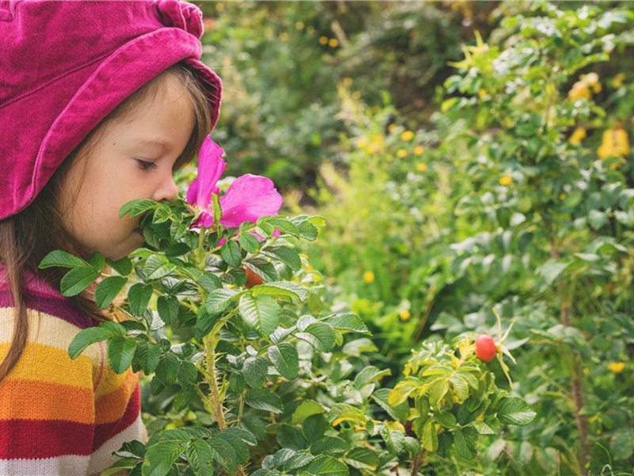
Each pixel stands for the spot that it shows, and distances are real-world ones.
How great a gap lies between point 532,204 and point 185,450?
118cm

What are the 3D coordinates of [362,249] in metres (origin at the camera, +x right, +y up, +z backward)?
(0.21, -0.05, -2.72)

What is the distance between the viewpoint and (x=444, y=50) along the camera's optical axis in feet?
15.6

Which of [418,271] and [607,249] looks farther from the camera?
[418,271]

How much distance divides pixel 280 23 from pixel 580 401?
16.9 feet

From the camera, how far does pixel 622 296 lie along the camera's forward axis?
2.17m

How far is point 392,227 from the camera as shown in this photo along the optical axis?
2732mm

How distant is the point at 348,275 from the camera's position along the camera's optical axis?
247 centimetres

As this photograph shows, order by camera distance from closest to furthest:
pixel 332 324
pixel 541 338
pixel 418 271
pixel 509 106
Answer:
1. pixel 332 324
2. pixel 541 338
3. pixel 509 106
4. pixel 418 271

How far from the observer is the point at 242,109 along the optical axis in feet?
14.0

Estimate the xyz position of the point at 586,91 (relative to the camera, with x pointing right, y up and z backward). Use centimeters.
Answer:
(126, 69, -283)

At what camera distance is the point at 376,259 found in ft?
8.34

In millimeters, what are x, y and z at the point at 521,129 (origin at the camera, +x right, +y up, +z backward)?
(529, 280, -1567)

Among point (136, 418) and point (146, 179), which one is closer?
point (146, 179)

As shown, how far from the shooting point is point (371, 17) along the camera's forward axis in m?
5.56

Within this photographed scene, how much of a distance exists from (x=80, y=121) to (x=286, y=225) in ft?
1.27

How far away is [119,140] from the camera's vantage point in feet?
3.26

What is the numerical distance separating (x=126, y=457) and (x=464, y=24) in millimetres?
4237

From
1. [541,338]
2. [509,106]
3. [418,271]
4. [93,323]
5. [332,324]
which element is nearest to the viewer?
[332,324]

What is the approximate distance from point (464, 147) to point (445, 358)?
84.1 inches

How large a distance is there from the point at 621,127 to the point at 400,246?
152 centimetres

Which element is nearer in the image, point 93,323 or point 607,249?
point 93,323

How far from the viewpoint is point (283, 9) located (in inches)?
234
